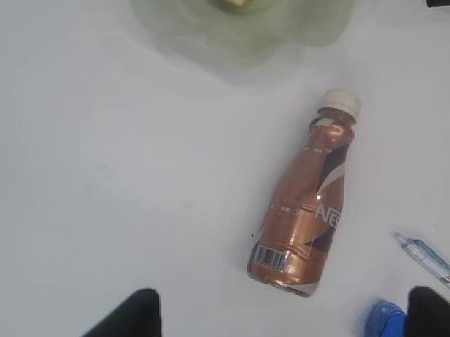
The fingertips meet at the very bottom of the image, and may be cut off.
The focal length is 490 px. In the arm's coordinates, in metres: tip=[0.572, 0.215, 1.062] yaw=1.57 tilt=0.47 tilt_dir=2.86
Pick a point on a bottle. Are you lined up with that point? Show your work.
Bottle: pixel (288, 257)
Where the gripper would land: (228, 259)
Gap right in the picture: about 0.041 m
Gap up in the picture: about 0.004 m
Picture right, in the arm's axes = (cos(yaw), sin(yaw)) = (cos(1.57), sin(1.57)) = (0.001, 1.000)
Picture up, in the arm's axes = (-sin(yaw), cos(yaw)) = (-1.000, 0.001)
Move = gap right * picture right + gap up * picture up = 0.041 * (0.001, 1.000) + 0.004 * (-1.000, 0.001) = (-0.004, 0.041) m
New position = tip + move = (0.572, 0.215) + (-0.004, 0.041) = (0.568, 0.256) m
Length of the move = sqrt((-0.004)^2 + 0.041^2) = 0.041 m
Lined up (within 0.02 m)? 0.041 >= 0.02, so no
